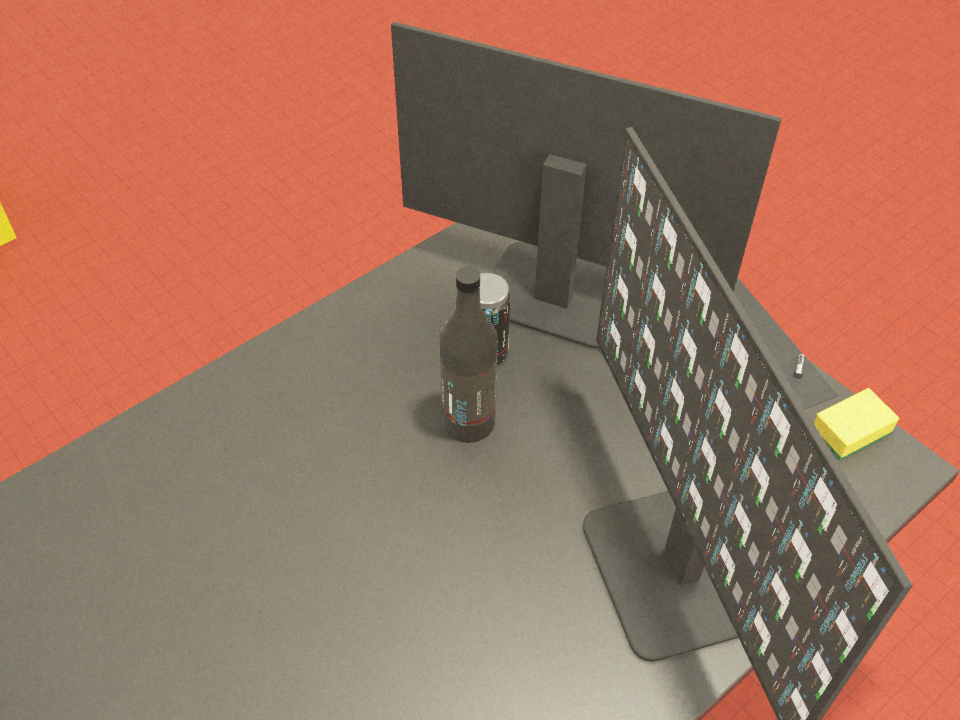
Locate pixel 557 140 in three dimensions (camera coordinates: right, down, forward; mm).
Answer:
(106, -301, 1440)

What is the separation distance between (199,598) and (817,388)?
922 millimetres

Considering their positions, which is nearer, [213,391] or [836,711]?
[213,391]

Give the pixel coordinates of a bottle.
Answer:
[468,364]

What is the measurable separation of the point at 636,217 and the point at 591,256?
393 millimetres

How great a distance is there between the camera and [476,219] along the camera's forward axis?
1.61 meters

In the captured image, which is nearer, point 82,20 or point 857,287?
point 857,287

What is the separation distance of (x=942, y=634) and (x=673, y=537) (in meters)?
1.07

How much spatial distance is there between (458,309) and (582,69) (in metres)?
0.35

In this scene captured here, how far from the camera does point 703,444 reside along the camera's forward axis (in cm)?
113.3

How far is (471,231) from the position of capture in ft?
5.80

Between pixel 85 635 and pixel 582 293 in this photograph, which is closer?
pixel 85 635

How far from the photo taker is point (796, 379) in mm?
1565

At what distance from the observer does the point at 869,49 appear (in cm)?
338.3

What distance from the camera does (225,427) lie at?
1504 millimetres

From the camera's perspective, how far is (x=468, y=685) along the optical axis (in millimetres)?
1262

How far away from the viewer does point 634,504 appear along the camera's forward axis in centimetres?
141.4

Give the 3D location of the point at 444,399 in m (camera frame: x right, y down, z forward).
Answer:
(-0.049, 0.054, 1.444)

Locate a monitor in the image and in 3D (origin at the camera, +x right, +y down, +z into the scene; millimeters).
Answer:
(562, 165), at (114, -268, 1445)
